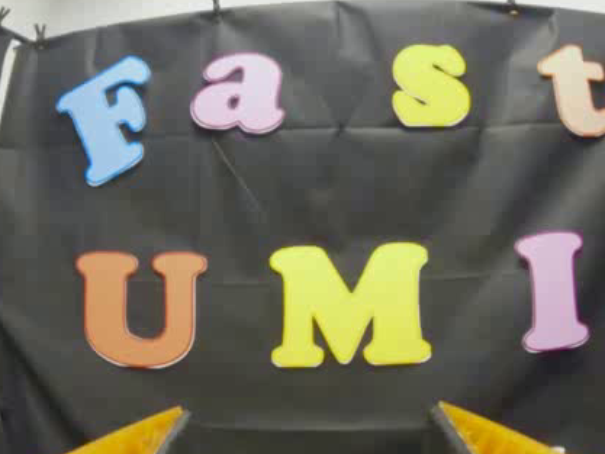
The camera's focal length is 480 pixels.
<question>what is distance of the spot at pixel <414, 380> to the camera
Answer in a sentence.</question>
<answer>In this image, the depth of the spot at pixel <414, 380> is roughly 95 cm.</answer>
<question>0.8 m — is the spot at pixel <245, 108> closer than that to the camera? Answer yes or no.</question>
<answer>no</answer>
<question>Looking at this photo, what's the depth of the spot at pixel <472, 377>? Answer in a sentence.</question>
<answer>The z-distance from the camera to the spot at pixel <472, 377> is 93 cm.</answer>
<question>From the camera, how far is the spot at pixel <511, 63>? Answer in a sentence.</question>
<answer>In camera coordinates, the spot at pixel <511, 63> has a depth of 111 cm.</answer>
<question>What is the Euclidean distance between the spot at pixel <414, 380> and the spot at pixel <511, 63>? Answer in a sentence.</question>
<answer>Going straight from the spot at pixel <414, 380> to the spot at pixel <511, 63> covers 96 cm.</answer>
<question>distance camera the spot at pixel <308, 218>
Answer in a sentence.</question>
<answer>From the viewpoint of this photo, the spot at pixel <308, 218> is 106 cm away.</answer>
